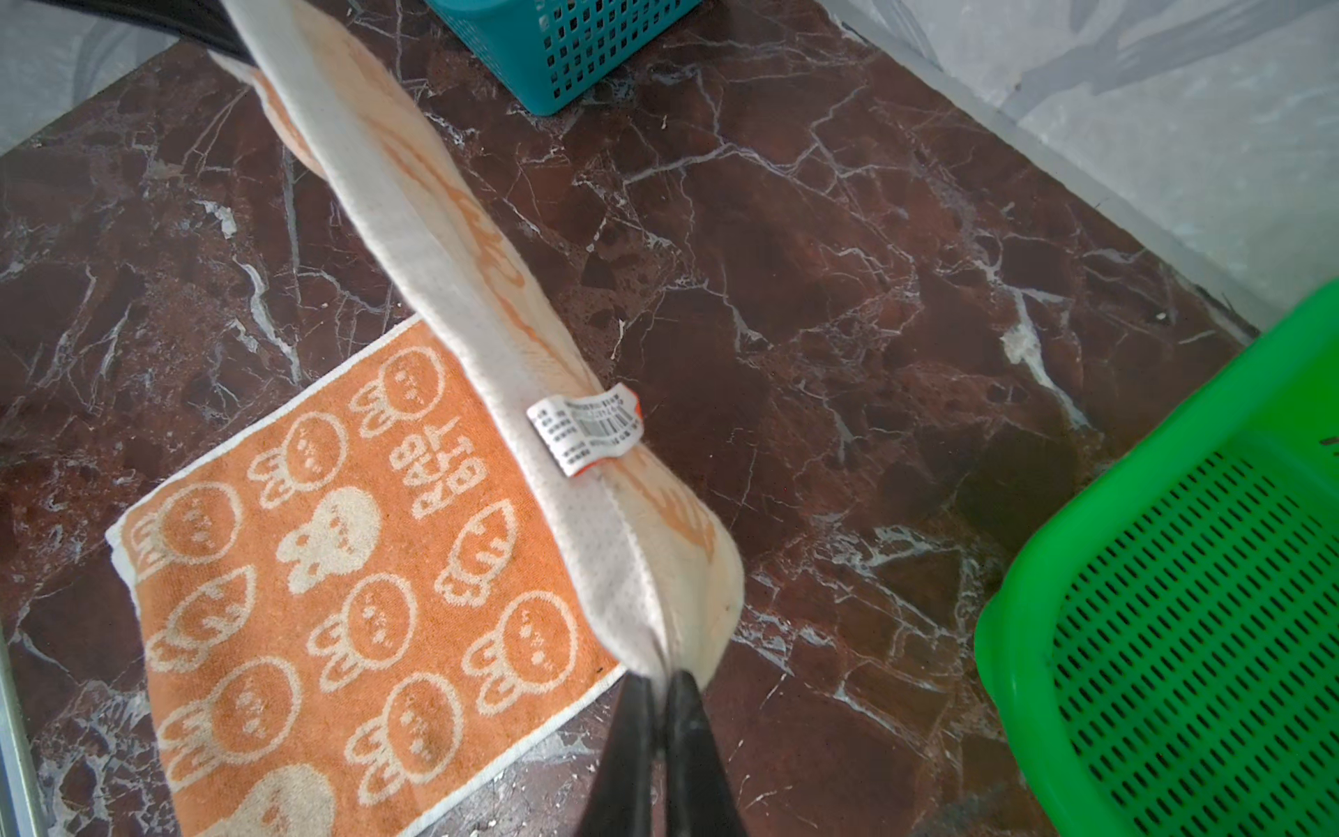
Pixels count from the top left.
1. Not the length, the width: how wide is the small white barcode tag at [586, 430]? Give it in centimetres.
Looks like 1.4 centimetres.
